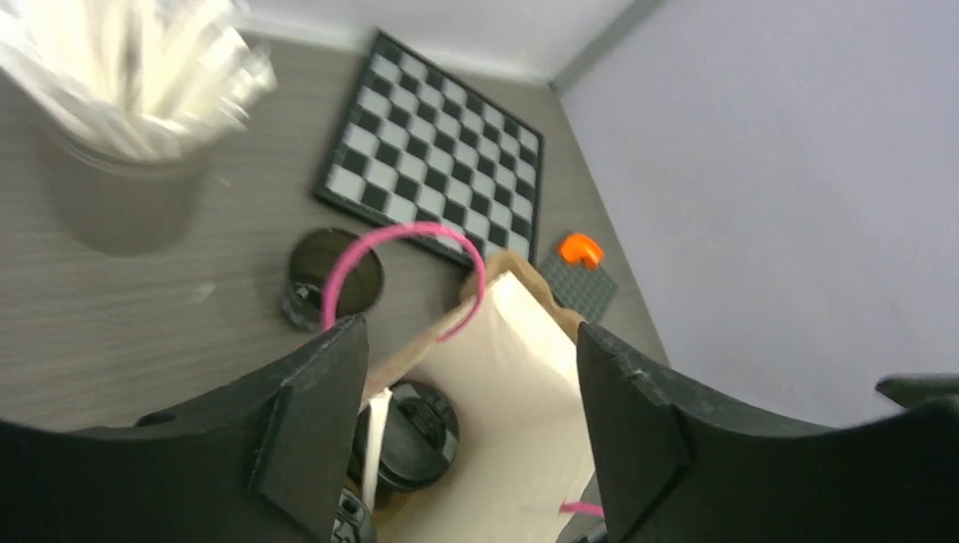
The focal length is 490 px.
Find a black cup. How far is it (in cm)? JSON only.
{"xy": [314, 255], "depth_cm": 46.6}
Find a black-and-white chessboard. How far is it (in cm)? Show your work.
Pixel: (434, 158)
Edges: (345, 114), (538, 196)
Span in the image = sqrt((538 - 345)**2 + (196 - 114)**2) = 210 px
True span ~ 31.0 cm
Distance = focal length * true span / span in the image = 490 * 31.0 / 210 = 72.3 cm
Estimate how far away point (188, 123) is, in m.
0.300
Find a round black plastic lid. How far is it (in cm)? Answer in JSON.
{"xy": [421, 436], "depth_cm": 39.8}
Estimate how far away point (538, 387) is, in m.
0.342
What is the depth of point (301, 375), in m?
0.099
